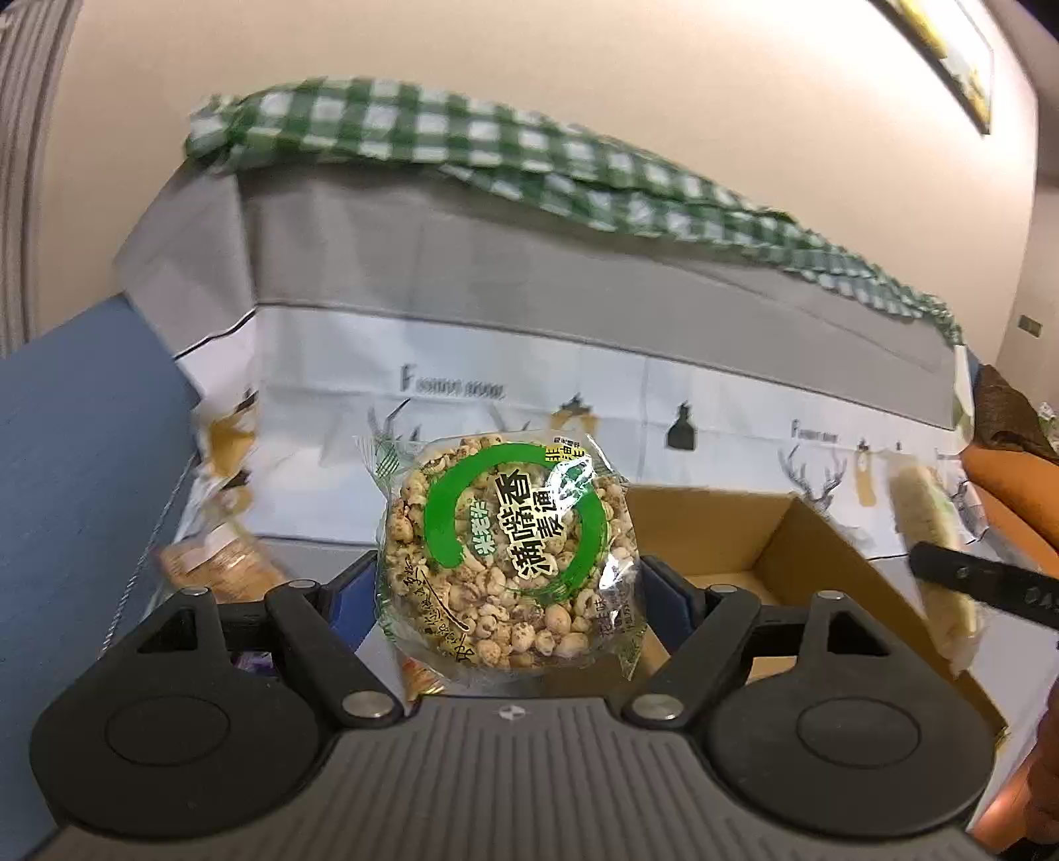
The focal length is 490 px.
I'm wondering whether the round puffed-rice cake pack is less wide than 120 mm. Yes
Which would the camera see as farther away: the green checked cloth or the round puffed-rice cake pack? The green checked cloth
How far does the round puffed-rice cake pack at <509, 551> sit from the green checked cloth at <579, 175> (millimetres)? Around 545 mm
